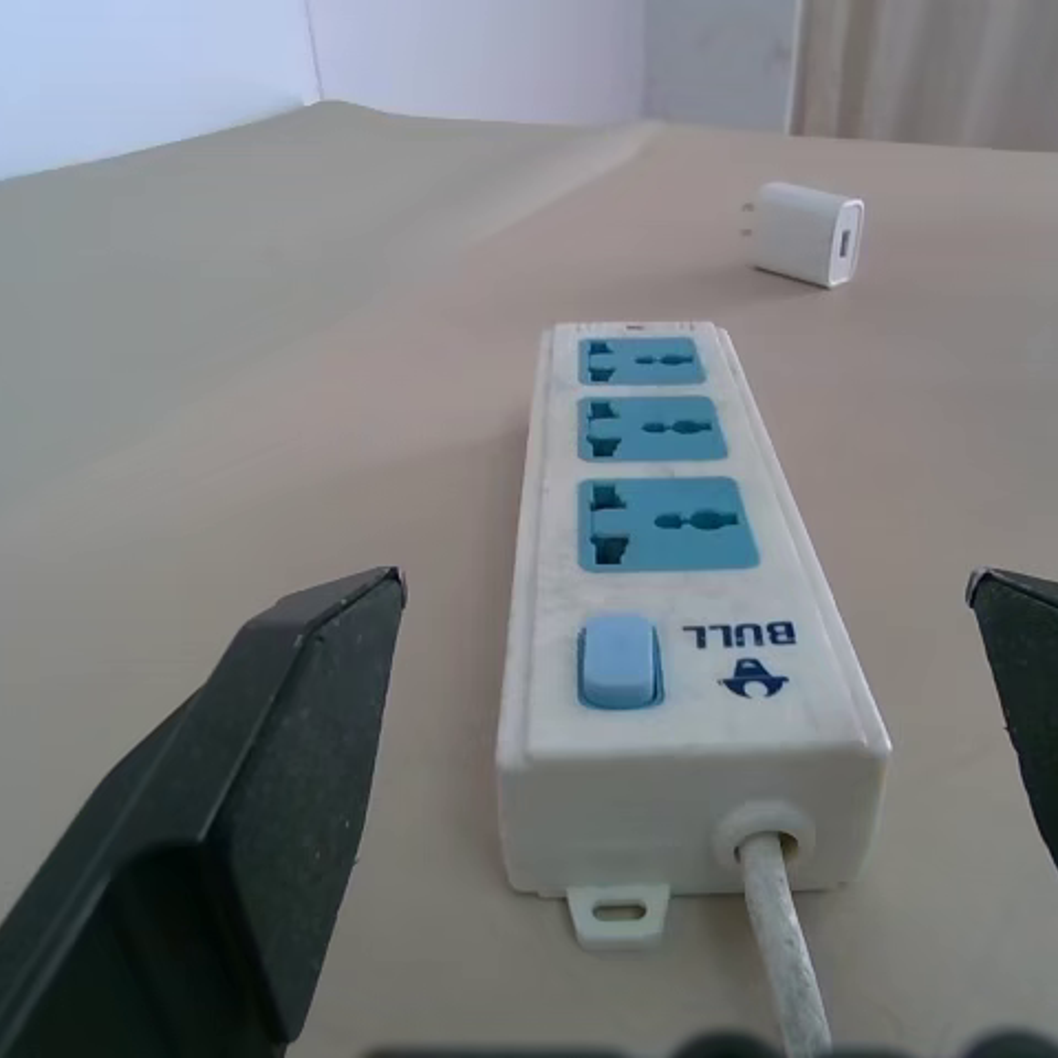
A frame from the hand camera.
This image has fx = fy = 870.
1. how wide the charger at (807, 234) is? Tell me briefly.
The width across the charger at (807, 234) works out to 2.0 inches.
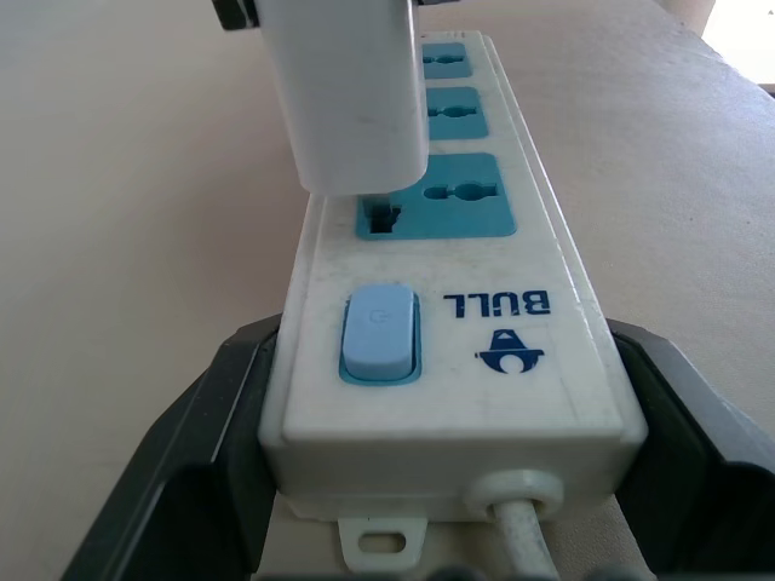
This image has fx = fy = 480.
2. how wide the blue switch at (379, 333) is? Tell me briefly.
The width across the blue switch at (379, 333) works out to 0.4 inches.
